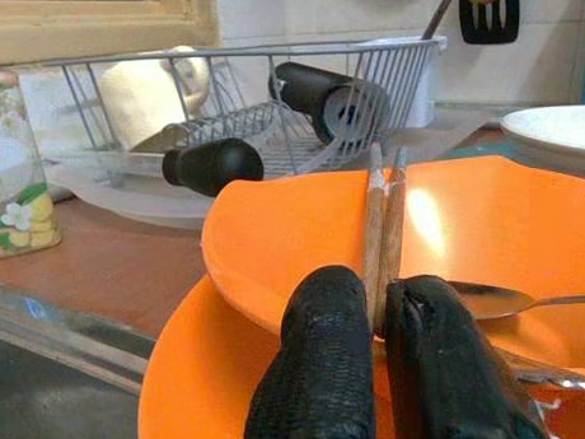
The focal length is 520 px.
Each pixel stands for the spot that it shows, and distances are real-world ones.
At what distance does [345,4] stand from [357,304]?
0.77m

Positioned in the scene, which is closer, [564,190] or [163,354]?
[163,354]

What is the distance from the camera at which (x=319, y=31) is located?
0.81 metres

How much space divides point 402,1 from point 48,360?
66.9 cm

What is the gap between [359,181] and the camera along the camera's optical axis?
255 millimetres

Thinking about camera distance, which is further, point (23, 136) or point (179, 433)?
point (23, 136)

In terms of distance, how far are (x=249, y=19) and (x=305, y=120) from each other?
33.4cm

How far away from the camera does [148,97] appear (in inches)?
18.31

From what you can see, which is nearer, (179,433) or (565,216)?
(179,433)

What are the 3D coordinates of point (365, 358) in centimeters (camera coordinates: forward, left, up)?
(6.7, -1.0, -1.9)

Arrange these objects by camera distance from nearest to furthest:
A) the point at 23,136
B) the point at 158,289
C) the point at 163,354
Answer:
the point at 163,354 < the point at 158,289 < the point at 23,136

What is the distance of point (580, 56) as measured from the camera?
63.1 centimetres

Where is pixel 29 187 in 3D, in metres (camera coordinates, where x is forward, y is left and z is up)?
(0.362, 0.178, 0.021)

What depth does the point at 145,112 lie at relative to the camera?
0.47 meters

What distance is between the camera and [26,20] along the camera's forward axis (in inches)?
20.12

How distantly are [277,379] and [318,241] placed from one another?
169 mm

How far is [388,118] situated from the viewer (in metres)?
0.57

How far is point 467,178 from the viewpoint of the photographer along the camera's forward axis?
0.861 ft

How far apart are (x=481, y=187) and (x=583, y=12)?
0.50m

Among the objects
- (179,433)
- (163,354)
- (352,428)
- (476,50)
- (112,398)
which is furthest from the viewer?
(476,50)

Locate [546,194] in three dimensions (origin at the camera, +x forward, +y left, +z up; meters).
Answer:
(0.241, -0.123, 0.012)

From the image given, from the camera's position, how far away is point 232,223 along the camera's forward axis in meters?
0.21

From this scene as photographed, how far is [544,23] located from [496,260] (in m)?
0.54
